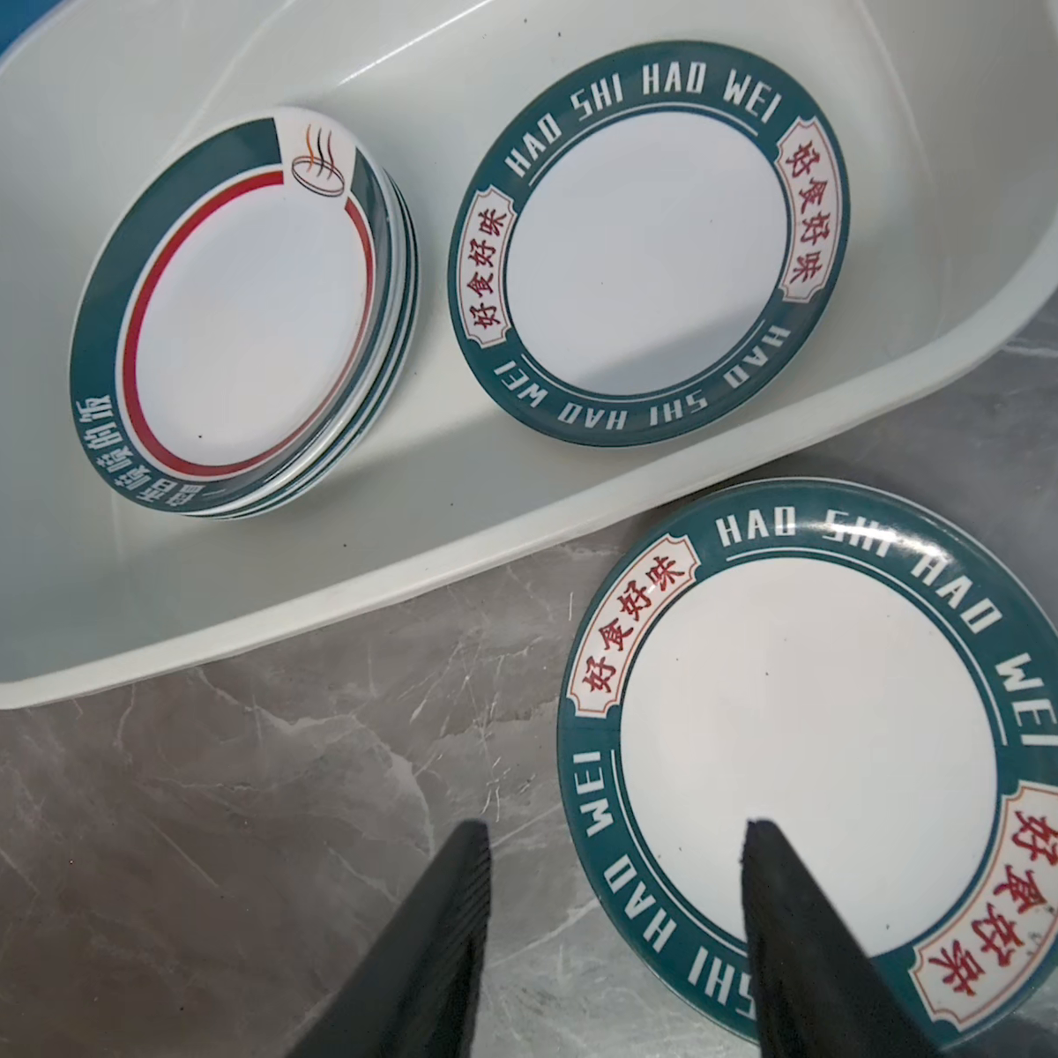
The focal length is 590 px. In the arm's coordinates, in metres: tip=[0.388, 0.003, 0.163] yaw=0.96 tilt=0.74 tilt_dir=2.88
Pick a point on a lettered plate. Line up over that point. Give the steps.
Lettered plate: at (230, 324)
Where the gripper would land: (719, 734)
Gap right in the picture ≈ -0.240 m
Gap up in the picture ≈ 0.186 m
Picture right, in the arm's axes = (cos(yaw), sin(yaw)) = (cos(0.96), sin(0.96)) = (0.574, 0.819)
Picture up, in the arm's axes = (-sin(yaw), cos(yaw)) = (-0.819, 0.574)
Move = gap right · picture right + gap up · picture up = -0.240 · (0.574, 0.819) + 0.186 · (-0.819, 0.574) = (-0.290, -0.090) m
Goal = tip + move = (0.388, 0.003) + (-0.290, -0.090) = (0.098, -0.087) m
Length of the move = √((-0.290)² + (-0.090)²) = 0.304 m
Already lined up (within 0.02 m)? 0.304 ≥ 0.02, so no
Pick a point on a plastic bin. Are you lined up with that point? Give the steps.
Plastic bin: at (71, 592)
Where the gripper would land: (719, 734)
Gap right in the picture ≈ -0.307 m
Gap up in the picture ≈ 0.057 m
Picture right, in the arm's axes = (cos(yaw), sin(yaw)) = (cos(0.96), sin(0.96)) = (0.574, 0.819)
Picture up, in the arm's axes = (-sin(yaw), cos(yaw)) = (-0.819, 0.574)
Move = gap right · picture right + gap up · picture up = -0.307 · (0.574, 0.819) + 0.057 · (-0.819, 0.574) = (-0.223, -0.219) m
Goal = tip + move = (0.388, 0.003) + (-0.223, -0.219) = (0.165, -0.216) m
Length of the move = √((-0.223)² + (-0.219)²) = 0.313 m
Lined up (within 0.02 m)? 0.313 ≥ 0.02, so no
